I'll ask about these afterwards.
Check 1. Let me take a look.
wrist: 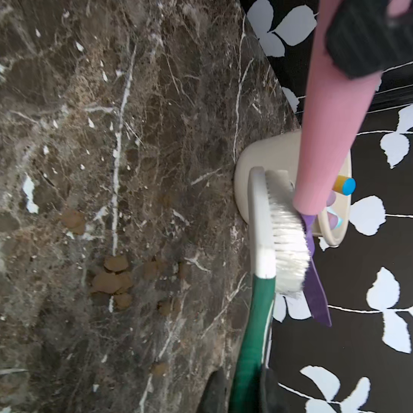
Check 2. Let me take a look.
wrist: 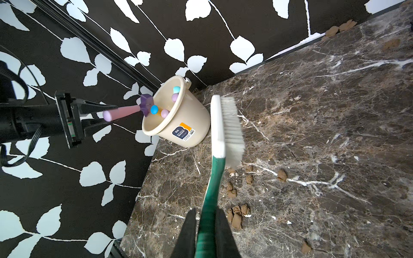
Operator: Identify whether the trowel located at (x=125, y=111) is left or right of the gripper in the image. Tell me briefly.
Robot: Left, judging by the image.
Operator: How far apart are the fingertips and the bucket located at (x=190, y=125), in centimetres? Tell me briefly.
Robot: Approximately 38.4 cm.
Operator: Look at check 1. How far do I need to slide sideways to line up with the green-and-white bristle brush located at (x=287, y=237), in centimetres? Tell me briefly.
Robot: Best guess: 2.4 cm to the right.
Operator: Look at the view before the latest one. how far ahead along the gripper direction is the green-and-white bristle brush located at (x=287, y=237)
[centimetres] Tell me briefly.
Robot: Approximately 5.0 cm.
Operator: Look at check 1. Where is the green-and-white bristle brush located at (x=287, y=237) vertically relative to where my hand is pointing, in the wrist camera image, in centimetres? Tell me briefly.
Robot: Should be 3.0 cm up.
